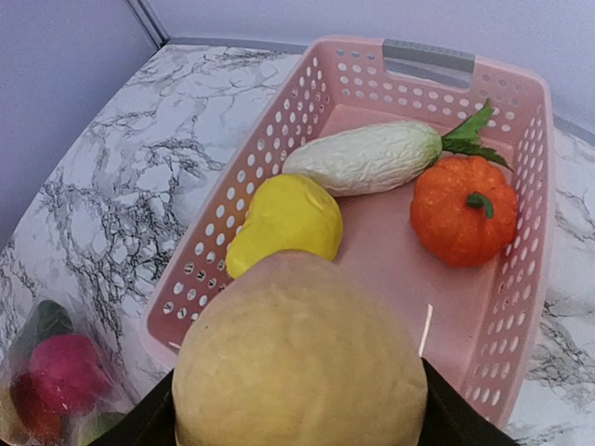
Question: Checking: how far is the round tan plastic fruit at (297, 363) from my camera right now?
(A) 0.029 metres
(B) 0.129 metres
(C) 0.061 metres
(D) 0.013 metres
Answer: (C)

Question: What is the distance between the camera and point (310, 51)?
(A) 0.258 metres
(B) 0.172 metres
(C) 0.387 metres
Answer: (A)

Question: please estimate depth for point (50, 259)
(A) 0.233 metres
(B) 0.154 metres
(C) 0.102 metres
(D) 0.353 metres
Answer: (D)

